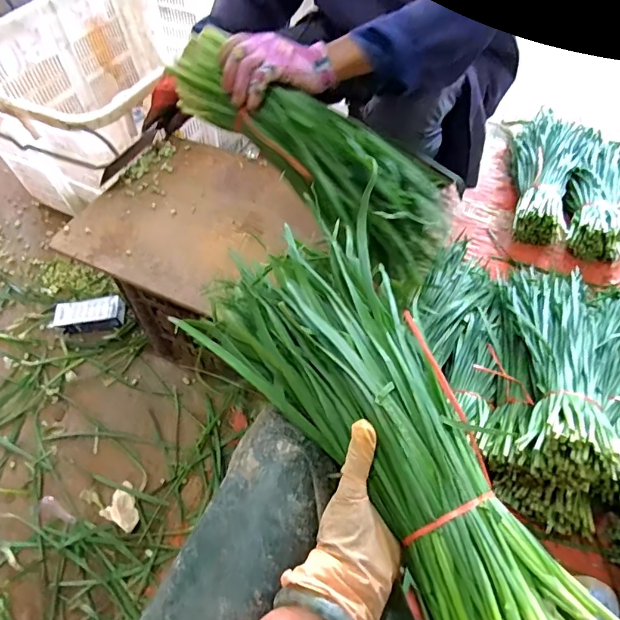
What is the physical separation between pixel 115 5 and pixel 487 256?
1230 mm

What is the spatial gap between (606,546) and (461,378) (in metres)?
0.336

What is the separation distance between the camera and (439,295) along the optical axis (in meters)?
0.911

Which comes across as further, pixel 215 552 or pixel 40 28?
pixel 40 28

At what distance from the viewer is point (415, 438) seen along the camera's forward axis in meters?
0.362

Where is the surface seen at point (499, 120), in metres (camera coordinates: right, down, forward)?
(0.580, -0.580, 1.401)

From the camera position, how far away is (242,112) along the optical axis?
2.037 feet

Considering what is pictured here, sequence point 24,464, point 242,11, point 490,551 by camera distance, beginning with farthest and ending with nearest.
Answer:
point 242,11 → point 24,464 → point 490,551

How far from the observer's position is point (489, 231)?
44.50 inches

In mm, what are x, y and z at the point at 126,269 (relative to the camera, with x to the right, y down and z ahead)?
(-284, -63, 711)

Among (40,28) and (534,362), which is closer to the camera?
(534,362)

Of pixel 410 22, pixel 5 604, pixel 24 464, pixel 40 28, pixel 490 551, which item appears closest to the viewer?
pixel 490 551

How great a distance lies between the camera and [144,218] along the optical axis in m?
0.771

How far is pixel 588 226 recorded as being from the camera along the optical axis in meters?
1.039

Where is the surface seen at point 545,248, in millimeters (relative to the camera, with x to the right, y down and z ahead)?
(559, -145, 1087)

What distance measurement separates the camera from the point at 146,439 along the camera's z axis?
33.38 inches

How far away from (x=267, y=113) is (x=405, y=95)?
0.212 m

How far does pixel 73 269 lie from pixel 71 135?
1.094 ft

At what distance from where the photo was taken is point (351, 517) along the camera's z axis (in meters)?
0.346

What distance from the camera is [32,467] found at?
0.814 m

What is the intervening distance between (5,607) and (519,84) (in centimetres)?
181.2

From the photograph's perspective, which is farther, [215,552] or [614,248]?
[614,248]

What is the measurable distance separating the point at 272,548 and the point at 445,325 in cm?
61.9
